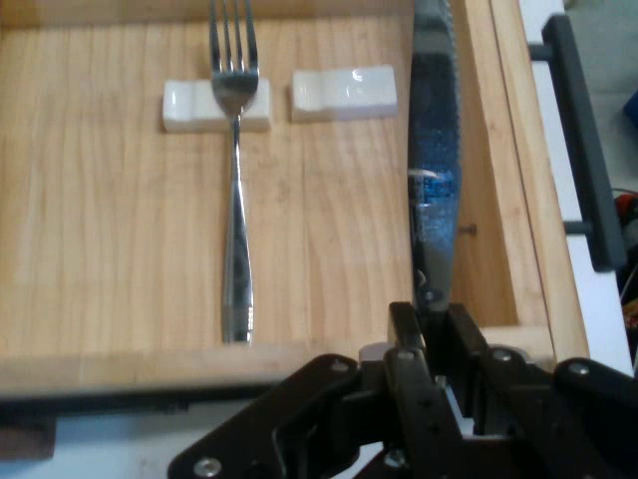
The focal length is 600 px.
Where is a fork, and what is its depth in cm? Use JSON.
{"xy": [235, 84], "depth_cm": 41.4}
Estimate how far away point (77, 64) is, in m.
0.444
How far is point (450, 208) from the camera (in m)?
0.177
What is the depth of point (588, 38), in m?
1.208
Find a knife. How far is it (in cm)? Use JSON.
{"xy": [435, 105], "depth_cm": 17.6}
